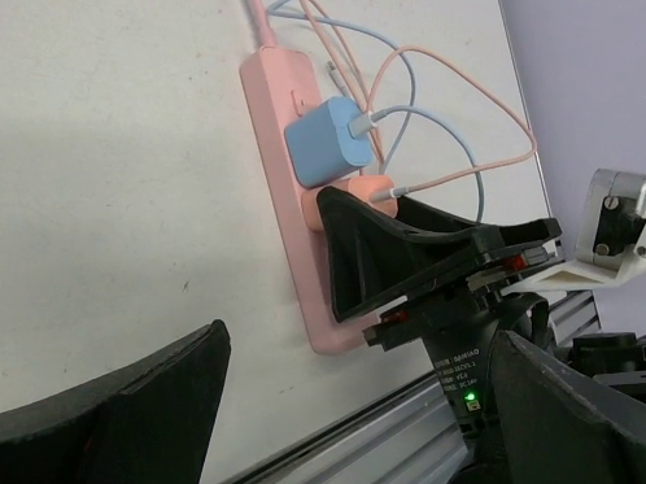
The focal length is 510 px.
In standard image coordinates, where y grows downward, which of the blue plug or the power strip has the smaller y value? The power strip
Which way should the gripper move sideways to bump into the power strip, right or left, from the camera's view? Left
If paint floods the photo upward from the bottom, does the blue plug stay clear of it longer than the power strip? No
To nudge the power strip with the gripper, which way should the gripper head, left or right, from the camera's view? Left
